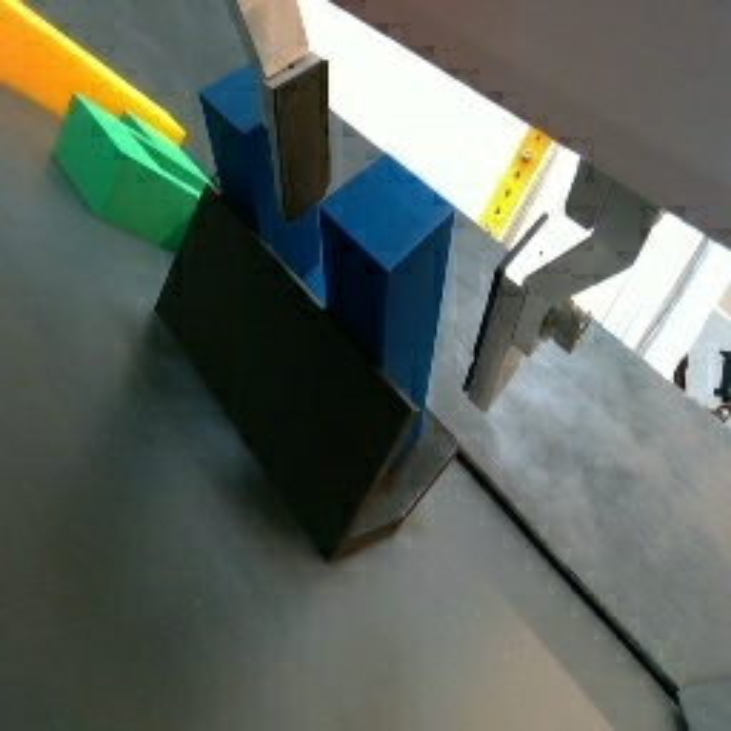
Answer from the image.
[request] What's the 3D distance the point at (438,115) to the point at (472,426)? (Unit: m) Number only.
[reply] 0.378
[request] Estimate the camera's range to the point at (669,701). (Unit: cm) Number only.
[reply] 28.0
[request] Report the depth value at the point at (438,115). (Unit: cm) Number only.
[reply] 60.9
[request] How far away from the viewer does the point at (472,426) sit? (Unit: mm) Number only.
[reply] 374
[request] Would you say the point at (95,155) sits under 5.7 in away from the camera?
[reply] No.
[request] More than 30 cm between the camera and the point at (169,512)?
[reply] No.
